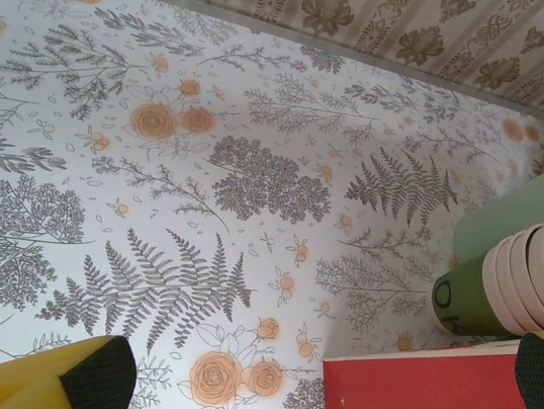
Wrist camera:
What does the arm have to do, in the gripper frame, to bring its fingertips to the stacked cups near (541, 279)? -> 0.159 meters to the right, 0.097 meters down, 0.162 meters forward.
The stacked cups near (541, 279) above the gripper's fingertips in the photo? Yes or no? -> Yes.
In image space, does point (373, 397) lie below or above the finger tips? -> Below.
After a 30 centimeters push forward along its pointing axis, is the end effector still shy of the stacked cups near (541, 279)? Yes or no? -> No.
